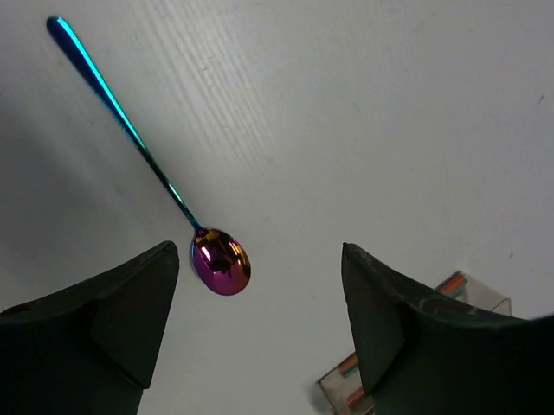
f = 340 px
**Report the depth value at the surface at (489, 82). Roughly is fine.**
0.32 meters.

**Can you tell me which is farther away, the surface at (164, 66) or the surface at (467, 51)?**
The surface at (467, 51).

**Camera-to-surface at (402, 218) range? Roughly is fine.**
0.34 meters.

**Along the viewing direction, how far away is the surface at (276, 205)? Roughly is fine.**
0.28 meters.

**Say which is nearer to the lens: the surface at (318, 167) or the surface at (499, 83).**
The surface at (318, 167).

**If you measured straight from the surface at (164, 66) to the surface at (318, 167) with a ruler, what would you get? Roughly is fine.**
0.14 meters.

